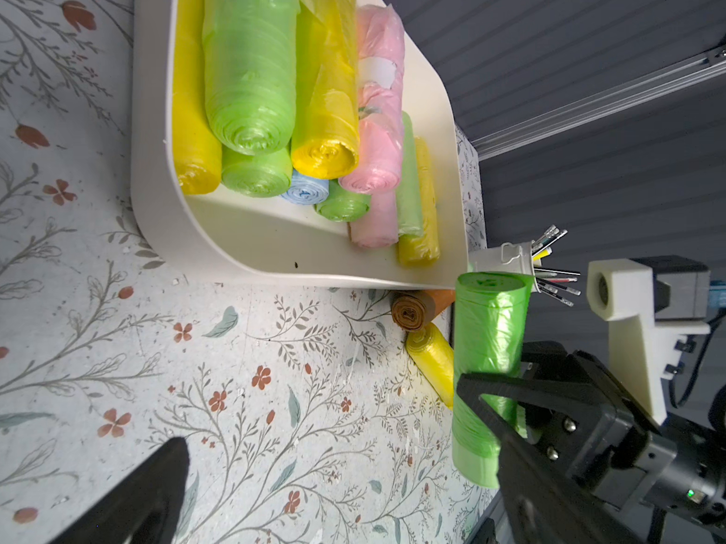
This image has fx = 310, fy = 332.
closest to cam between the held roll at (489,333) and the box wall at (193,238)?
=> the box wall
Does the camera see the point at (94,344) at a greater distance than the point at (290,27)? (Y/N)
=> N
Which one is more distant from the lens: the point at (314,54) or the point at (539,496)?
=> the point at (314,54)
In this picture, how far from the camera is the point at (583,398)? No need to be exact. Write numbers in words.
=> eighteen centimetres
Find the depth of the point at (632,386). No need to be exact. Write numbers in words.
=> twenty centimetres
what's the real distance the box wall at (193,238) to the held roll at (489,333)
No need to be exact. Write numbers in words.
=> seventeen centimetres
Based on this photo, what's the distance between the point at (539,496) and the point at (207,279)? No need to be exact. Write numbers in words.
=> nineteen centimetres
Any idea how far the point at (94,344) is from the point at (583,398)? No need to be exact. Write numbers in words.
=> twenty-six centimetres
